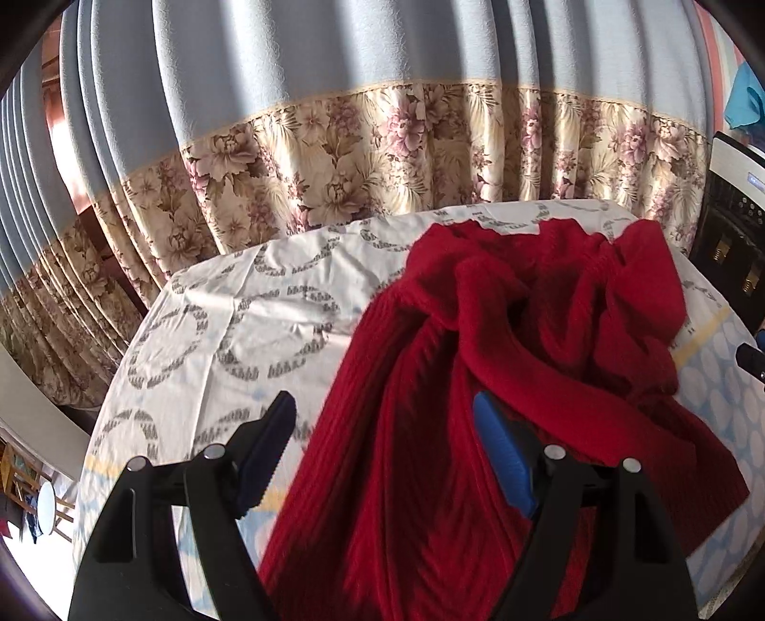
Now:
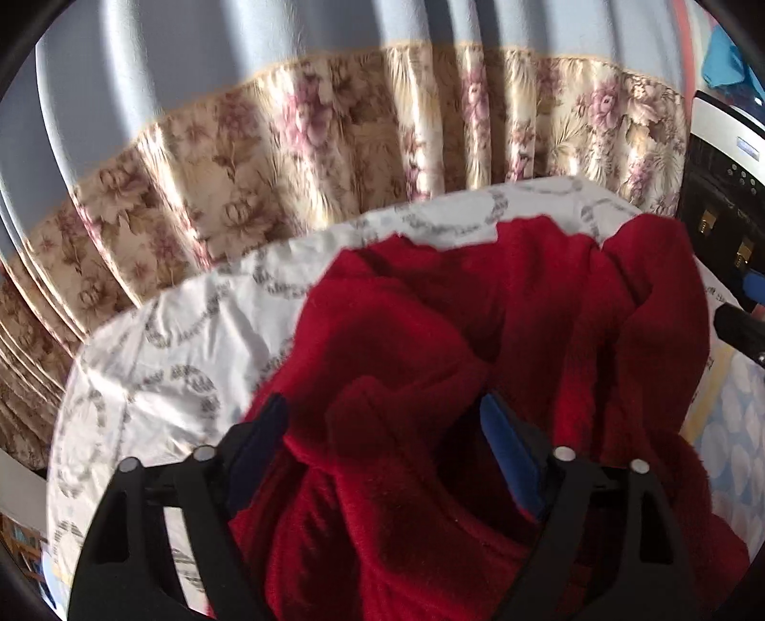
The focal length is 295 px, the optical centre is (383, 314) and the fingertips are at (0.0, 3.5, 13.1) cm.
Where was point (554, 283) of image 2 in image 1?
[573, 256]
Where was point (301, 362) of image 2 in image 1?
[415, 273]
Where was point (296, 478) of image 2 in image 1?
[414, 329]
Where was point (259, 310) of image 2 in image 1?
[368, 256]
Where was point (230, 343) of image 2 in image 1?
[345, 273]
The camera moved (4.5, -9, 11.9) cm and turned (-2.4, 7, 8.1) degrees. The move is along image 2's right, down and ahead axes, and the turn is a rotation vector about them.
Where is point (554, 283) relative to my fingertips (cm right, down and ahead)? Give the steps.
Match in image 1: (573, 256)
Lens distortion: too large to triangulate
Depth by eye ≈ 20.9 cm
Right of the camera ≈ 13.8 cm
Down from the camera ≈ -2.4 cm
From the fingertips = (right, down, depth) - fingertips = (13.8, -2.4, 20.9) - (0.0, 3.5, 13.1) = (13.8, -5.9, 7.8) cm
If I closed now, would that point be between the fingertips? no
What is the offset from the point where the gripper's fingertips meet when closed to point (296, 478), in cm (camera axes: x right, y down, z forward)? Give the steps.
Match in image 1: (414, 329)
Lens distortion: too large to triangulate
Depth by eye ≈ 14.3 cm
Right of the camera ≈ -4.9 cm
Down from the camera ≈ 9.3 cm
From the fingertips = (right, down, depth) - fingertips = (-4.9, 9.3, 14.3) - (0.0, 3.5, 13.1) = (-4.9, 5.8, 1.2) cm
If I closed now, would that point be between the fingertips? no
